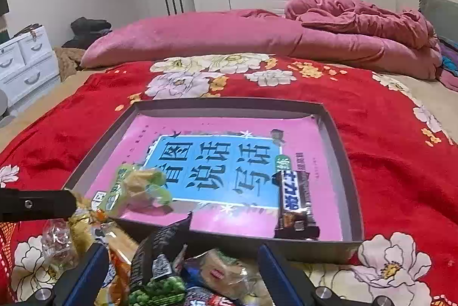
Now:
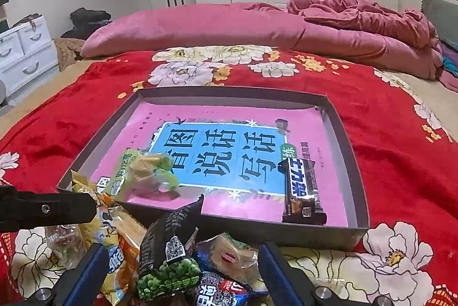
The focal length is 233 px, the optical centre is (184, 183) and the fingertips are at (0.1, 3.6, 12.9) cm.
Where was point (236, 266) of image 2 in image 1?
[225, 283]
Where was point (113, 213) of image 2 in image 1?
[105, 230]
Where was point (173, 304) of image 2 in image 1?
out of view
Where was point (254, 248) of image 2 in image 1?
[244, 263]
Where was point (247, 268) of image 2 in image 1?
[235, 285]
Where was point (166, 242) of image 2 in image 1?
[153, 260]
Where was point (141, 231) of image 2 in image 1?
[133, 246]
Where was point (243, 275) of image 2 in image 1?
[231, 291]
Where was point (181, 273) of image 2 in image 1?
[167, 291]
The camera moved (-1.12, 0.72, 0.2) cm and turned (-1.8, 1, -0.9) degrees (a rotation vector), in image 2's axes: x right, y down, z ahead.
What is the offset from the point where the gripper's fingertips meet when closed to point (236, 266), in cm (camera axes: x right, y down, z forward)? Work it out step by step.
Same point in image 1: (225, 283)
Lens distortion: small
Corrected for the turn = (225, 283) rotated by (1.8, -1, 0.9) degrees = (219, 275)
Disparity in x = 219 - 236 = -17 px
Pixels from centre = 219 - 184 = 35 px
Depth = (focal length * move right - pixels from centre * move ahead) / disparity = (233 * (-1.12) - 35 * 0.2) / (-17) = (-260.96 - 7) / (-17) = -267.96 / (-17) = 15.8 cm
Right of the camera ~ 3.8 cm
Down from the camera ~ 6.0 cm
Offset = (right, down, depth) - fingertips = (3.8, 6.0, 15.8) - (0.1, 3.6, 12.9) = (3.7, 2.4, 2.9) cm
Between the fingers? no
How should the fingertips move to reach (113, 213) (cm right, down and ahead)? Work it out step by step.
Same point in image 1: (105, 230)
Lens distortion: small
Corrected for the turn = (105, 230) rotated by (1.8, -1, 0.9) degrees = (100, 221)
Disparity in x = 100 - 113 = -13 px
Pixels from centre = 100 - 184 = -84 px
Depth = (focal length * move right - pixels from centre * move ahead) / disparity = (233 * (-1.12) - (-84) * 0.2) / (-13) = (-260.96 - (-16.8)) / (-13) = -244.16 / (-13) = 18.8 cm
Right of the camera ~ -6.0 cm
Down from the camera ~ 2.6 cm
Offset = (right, down, depth) - fingertips = (-6.0, 2.6, 18.8) - (0.1, 3.6, 12.9) = (-6.1, -1.0, 5.9) cm
Between the fingers? no
